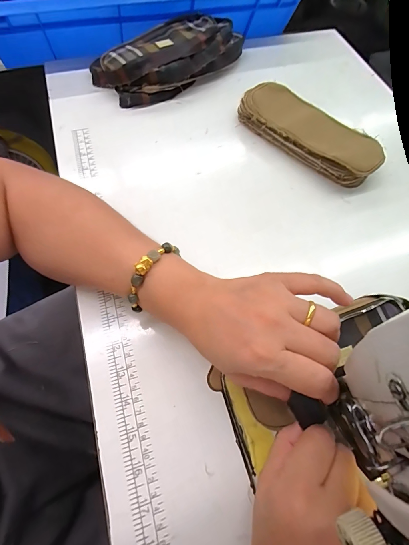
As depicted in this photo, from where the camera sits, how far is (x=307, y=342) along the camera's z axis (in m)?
0.189

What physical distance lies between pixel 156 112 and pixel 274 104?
0.554ft

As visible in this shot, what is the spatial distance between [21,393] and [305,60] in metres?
0.675

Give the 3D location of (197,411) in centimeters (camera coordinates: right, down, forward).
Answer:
(-0.6, 12.2, 24.8)

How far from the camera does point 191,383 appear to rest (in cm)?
25.8

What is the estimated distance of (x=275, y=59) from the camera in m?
0.484

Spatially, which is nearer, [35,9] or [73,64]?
[35,9]

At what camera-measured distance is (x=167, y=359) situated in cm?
26.6

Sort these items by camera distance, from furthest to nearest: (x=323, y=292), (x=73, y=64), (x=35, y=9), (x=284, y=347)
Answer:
(x=73, y=64)
(x=35, y=9)
(x=323, y=292)
(x=284, y=347)

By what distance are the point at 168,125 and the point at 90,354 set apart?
0.318 metres

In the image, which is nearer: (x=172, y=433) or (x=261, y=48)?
(x=172, y=433)

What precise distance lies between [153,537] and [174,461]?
1.91 inches

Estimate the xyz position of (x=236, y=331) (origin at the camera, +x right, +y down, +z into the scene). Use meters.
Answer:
(0.022, 0.040, 0.195)

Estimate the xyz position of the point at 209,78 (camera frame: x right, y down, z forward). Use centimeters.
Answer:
(0.7, -30.4, 44.5)

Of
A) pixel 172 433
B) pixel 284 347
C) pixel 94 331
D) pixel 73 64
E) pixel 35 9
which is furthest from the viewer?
pixel 73 64

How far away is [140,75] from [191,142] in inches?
4.66

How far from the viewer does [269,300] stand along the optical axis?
7.79 inches

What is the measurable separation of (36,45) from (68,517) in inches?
25.86

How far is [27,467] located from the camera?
0.315 meters

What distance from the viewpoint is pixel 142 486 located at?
222mm

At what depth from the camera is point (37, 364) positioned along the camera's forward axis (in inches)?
15.40

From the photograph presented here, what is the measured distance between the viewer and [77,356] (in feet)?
1.288

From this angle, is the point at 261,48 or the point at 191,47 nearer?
the point at 191,47
